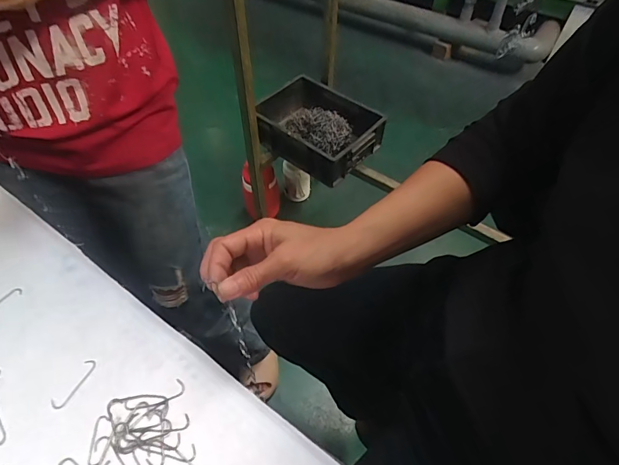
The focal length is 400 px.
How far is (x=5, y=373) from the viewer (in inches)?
14.12

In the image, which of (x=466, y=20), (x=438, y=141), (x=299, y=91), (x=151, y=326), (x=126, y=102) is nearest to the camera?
(x=151, y=326)

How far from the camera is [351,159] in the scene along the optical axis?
3.638ft

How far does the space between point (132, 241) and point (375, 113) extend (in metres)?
0.799

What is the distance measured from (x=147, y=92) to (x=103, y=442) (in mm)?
447

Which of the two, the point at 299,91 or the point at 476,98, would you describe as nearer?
the point at 299,91

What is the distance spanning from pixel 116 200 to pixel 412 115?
5.104ft

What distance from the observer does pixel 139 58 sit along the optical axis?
21.68 inches

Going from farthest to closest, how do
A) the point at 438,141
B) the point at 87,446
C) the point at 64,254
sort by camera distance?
1. the point at 438,141
2. the point at 64,254
3. the point at 87,446

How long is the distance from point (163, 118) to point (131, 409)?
1.396 feet

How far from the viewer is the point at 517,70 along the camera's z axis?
79.84 inches

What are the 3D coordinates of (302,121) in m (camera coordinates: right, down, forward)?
(-0.021, -0.329, 1.178)

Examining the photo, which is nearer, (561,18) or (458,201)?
(458,201)

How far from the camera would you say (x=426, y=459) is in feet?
1.225

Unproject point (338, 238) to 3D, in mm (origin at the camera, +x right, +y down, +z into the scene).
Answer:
(24, 5, 320)

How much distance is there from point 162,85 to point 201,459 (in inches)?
19.69

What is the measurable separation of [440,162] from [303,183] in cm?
114.0

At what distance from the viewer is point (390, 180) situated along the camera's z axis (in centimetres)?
112.8

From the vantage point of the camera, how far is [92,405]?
1.123ft

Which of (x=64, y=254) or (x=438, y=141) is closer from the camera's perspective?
(x=64, y=254)

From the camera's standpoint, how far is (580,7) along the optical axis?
6.584ft

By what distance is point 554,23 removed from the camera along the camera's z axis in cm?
198.9

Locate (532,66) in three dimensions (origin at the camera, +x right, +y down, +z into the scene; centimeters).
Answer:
(114.1, -84.9, 203.6)
